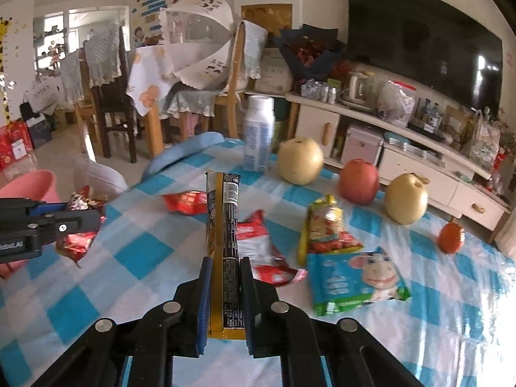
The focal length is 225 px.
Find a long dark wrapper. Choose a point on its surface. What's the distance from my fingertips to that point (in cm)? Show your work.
Where the fingertips would meet: at (231, 269), depth ≈ 12.9 cm
Long dark wrapper: at (224, 244), depth ≈ 13.0 cm
Forward = object depth - fingertip depth = 13.0 - 12.9 = 0.1 cm
Right of the fingertips ≈ -0.4 cm
Down from the fingertips ≈ -1.6 cm
Total distance = sqrt(forward^2 + right^2 + down^2) = sqrt(0.1^2 + (-0.4)^2 + (-1.6)^2) = 1.7 cm
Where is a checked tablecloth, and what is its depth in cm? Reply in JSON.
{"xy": [140, 254], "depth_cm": 24.4}
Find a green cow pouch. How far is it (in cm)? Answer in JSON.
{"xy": [355, 280], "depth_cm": 19.1}
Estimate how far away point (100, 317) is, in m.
0.18
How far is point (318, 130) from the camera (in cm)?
120.2
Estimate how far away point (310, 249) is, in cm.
24.3
